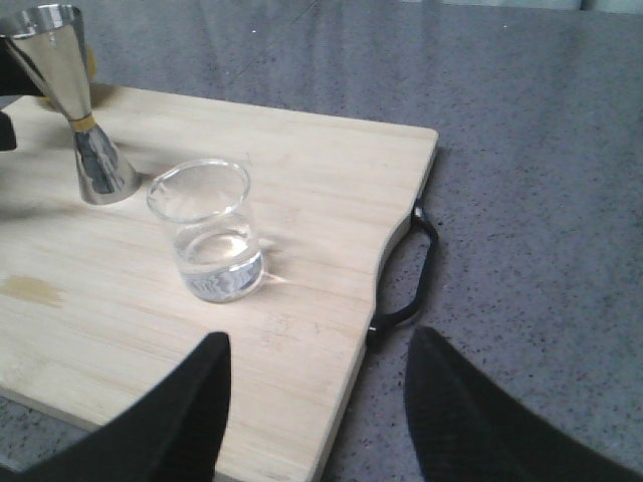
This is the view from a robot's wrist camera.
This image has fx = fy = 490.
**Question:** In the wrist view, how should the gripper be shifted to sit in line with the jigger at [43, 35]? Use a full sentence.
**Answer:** The gripper is lined up with the jigger at [43, 35] once it moves 5.8 inches to the left and 3.0 inches up.

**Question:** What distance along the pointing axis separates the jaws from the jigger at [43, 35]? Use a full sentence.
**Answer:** To be level with the jigger at [43, 35], the gripper must still advance 7.3 inches.

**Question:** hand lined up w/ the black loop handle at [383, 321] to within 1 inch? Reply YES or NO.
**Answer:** NO.

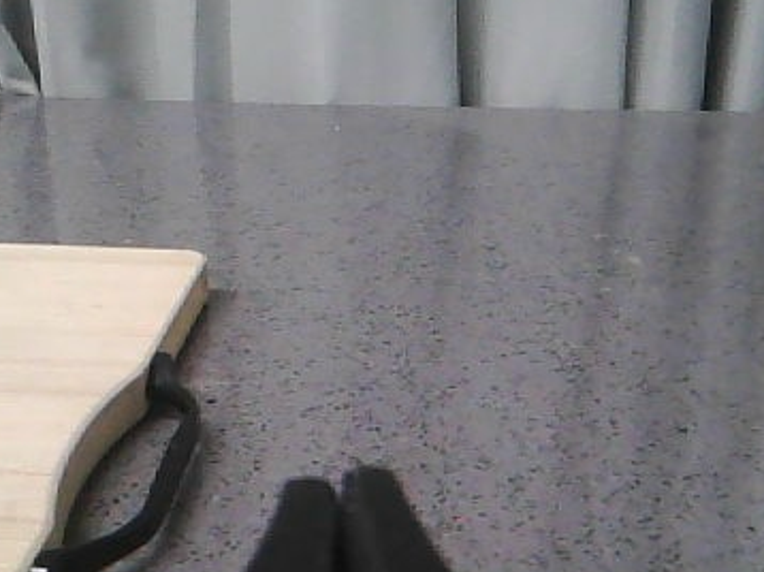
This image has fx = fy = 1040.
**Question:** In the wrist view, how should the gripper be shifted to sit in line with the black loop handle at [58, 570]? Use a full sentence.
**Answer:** The gripper is lined up with the black loop handle at [58, 570] once it moves 2.6 inches to the left and 3.1 inches down.

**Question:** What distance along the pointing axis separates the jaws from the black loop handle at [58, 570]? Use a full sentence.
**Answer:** To be level with the black loop handle at [58, 570], the gripper must still advance 4.0 inches.

